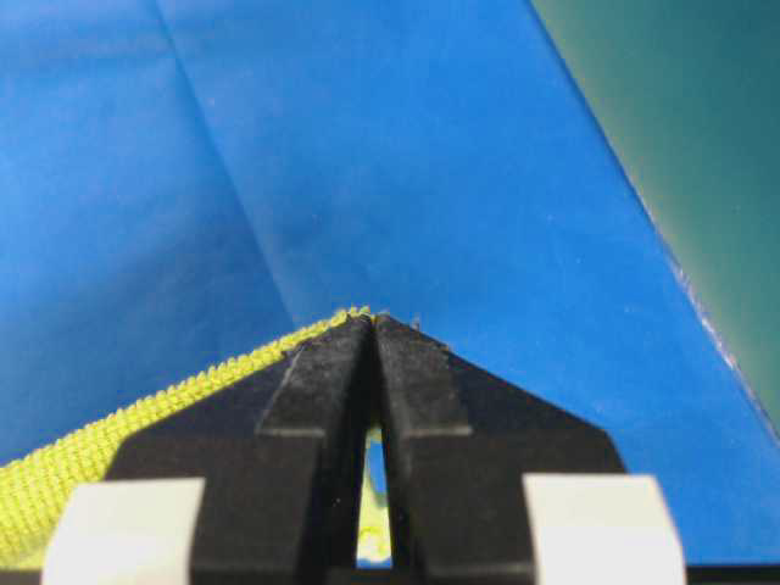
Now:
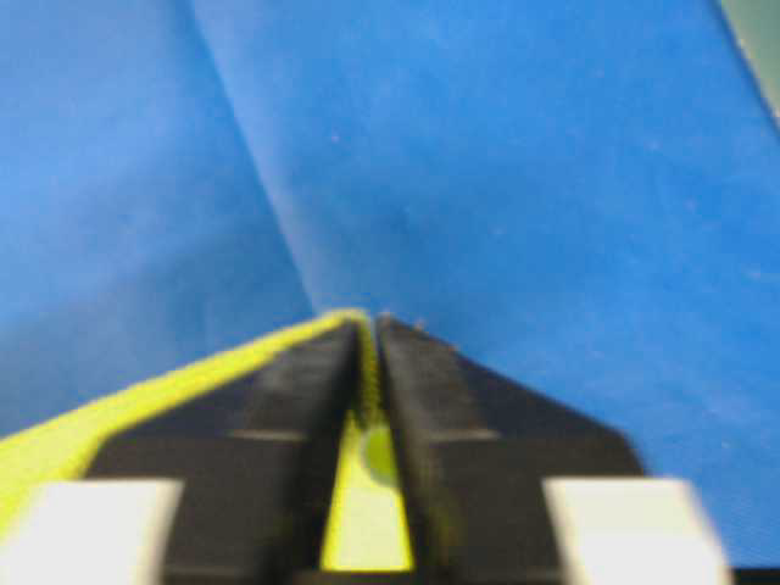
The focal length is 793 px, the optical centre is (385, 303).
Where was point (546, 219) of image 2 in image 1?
[435, 254]
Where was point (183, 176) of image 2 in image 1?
[156, 231]
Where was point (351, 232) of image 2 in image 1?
[286, 269]
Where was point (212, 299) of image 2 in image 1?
[181, 323]
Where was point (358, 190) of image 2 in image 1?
[291, 237]
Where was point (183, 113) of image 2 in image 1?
[154, 184]
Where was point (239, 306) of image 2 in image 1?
[201, 327]
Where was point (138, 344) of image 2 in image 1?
[124, 359]
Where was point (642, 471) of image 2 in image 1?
on the gripper
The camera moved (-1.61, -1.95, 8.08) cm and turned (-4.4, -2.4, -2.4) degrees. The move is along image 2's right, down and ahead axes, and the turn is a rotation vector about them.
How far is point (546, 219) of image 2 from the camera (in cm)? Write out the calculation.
Match in image 1: (435, 254)
Lens distortion: small
Corrected for the turn = (435, 254) rotated by (4.4, 2.4, 2.4) degrees = (472, 195)
Shift in x = 472 - 546 = -74 px
Pixels from centre = 472 - 385 = 87 px
Depth = (focal length × move right - pixels from centre × move ahead) / shift = (793 × (-1.61) - 87 × 8.08) / (-74) = (-1276.73 - 702.96) / (-74) = -1979.69 / (-74) = 26.8 cm
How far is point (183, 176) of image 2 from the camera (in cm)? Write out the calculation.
Match in image 1: (156, 231)
Lens distortion: small
Corrected for the turn = (156, 231) rotated by (4.4, 2.4, 2.4) degrees = (194, 161)
Shift in y = 161 - 176 = -15 px
Pixels from centre = 161 - 303 = -142 px
Depth = (focal length × move down - pixels from centre × move ahead) / shift = (793 × (-1.95) - (-142) × 8.08) / (-15) = (-1546.35 - (-1147.36)) / (-15) = -398.99 / (-15) = 26.6 cm
